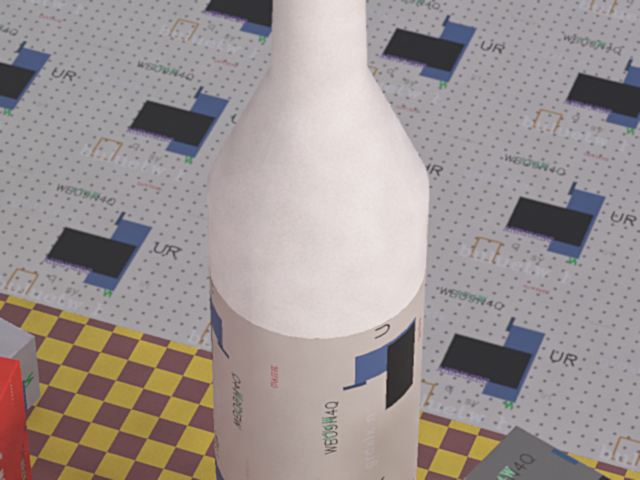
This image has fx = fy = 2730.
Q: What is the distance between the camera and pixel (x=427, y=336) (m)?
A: 2.44
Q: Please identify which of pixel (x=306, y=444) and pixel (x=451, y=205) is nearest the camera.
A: pixel (x=306, y=444)
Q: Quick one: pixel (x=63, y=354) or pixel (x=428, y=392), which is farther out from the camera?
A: pixel (x=428, y=392)
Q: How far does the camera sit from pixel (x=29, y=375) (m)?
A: 1.10
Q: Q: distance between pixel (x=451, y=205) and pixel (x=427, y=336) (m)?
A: 0.17
